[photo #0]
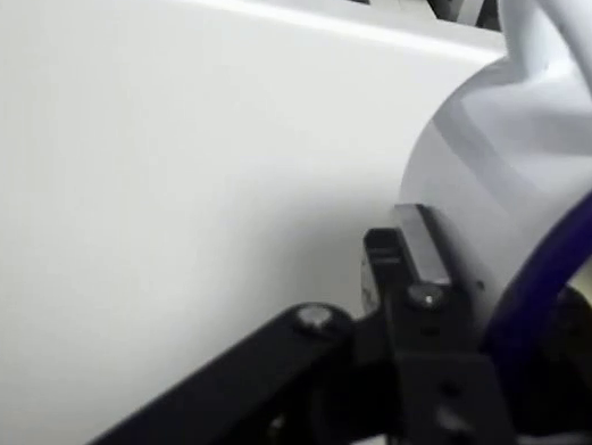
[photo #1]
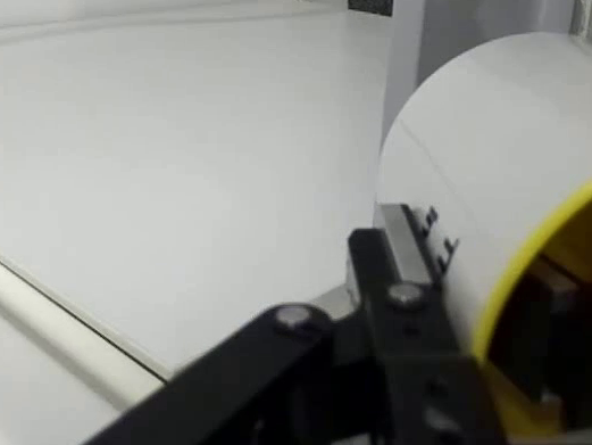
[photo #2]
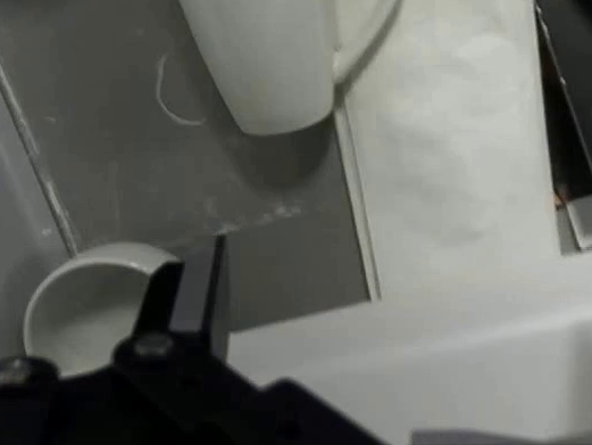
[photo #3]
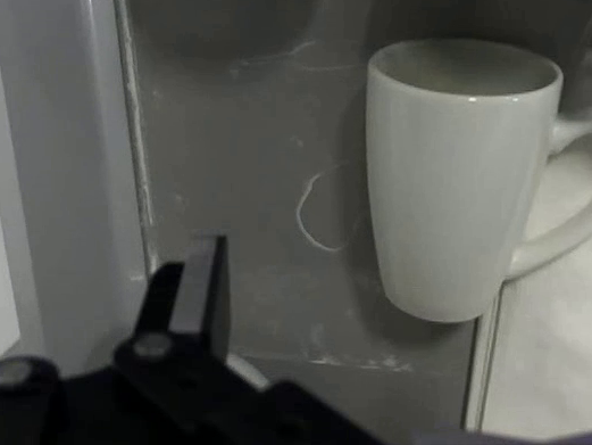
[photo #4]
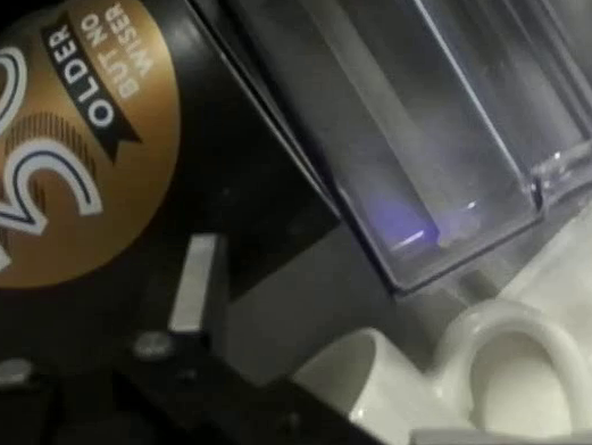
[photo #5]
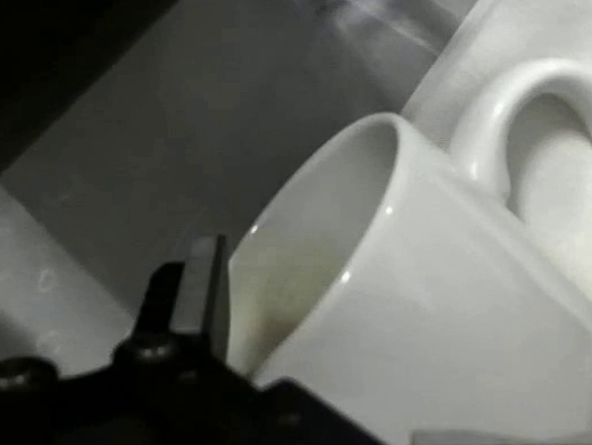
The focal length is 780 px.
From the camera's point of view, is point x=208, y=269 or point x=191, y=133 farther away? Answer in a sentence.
Point x=191, y=133, it's more distant.
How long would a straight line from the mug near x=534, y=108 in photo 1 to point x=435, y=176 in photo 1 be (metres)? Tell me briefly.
Somewhere around 0.025 metres.
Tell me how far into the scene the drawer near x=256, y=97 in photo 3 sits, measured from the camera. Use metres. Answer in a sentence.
It's about 0.354 metres away.
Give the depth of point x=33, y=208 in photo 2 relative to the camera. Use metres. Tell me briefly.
0.428 metres.
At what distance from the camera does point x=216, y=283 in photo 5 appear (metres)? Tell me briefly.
Somewhere near 0.136 metres.
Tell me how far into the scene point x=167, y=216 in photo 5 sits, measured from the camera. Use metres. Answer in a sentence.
I'd say 0.202 metres.
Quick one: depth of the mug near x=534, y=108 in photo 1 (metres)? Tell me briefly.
Estimated at 0.139 metres.
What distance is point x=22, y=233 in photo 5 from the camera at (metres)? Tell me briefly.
Close to 0.201 metres.
